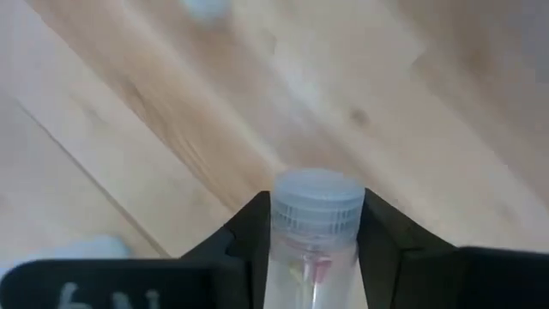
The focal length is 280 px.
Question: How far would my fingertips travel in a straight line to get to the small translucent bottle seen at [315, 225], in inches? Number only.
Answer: 0.6

